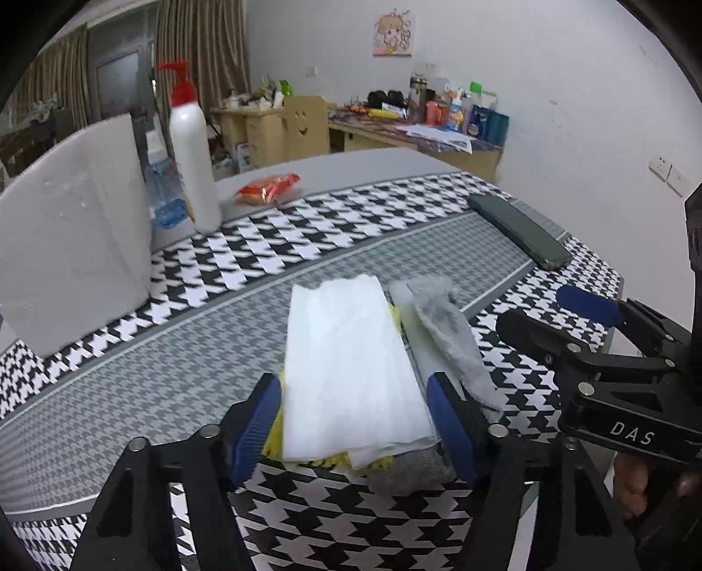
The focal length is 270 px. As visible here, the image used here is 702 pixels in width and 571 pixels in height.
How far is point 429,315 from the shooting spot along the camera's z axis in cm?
14.0

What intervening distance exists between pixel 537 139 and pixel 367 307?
1.10m

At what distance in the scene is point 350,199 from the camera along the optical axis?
0.32m

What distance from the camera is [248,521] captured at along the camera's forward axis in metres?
0.09

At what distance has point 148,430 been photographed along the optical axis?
4.61 inches

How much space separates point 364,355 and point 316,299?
0.06 m

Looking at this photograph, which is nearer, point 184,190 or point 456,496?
point 456,496

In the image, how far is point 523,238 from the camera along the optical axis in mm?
266

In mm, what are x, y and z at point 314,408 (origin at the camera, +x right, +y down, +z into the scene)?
(-17, 45, 113)

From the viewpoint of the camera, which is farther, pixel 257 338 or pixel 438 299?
pixel 257 338

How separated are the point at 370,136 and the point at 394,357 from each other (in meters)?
0.80

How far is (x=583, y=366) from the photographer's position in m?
0.07

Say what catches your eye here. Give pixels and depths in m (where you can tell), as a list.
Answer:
- red snack packet (268,189): 0.288 m
- white foam box (70,246)
- grey sock (452,334)
- yellow sponge cloth (274,444): 0.112 m
- pump bottle (191,154): 0.191 m

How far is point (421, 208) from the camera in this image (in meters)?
0.31

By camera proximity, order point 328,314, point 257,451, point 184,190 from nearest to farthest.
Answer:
point 257,451, point 328,314, point 184,190

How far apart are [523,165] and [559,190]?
18.0 cm

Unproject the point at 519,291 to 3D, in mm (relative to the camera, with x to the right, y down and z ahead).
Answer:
(154, -14, 218)

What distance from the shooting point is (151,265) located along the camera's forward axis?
222mm
